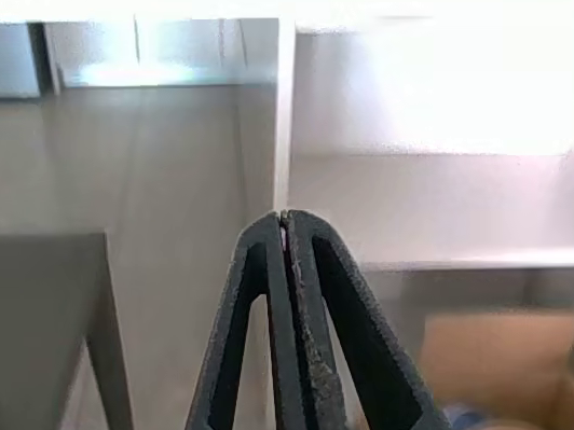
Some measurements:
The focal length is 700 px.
I'd like the distance from the camera to pixel (159, 141). No need to be exact.
2.3 metres.
Distance of pixel (159, 141) relative to pixel (113, 11)? No need to be exact.
1.6 metres.
How far into the scene is pixel (487, 275), counting from the camera? No need to be exact.
1.5 metres.
Can you tell how far pixel (415, 237) is from the camera? No need to be exact.
1.0 metres.
How far is it from pixel (415, 237) over to pixel (522, 161)? No need to be exact.
0.3 metres.
what depth is pixel (73, 118) at
No need to be exact.
2.5 metres.
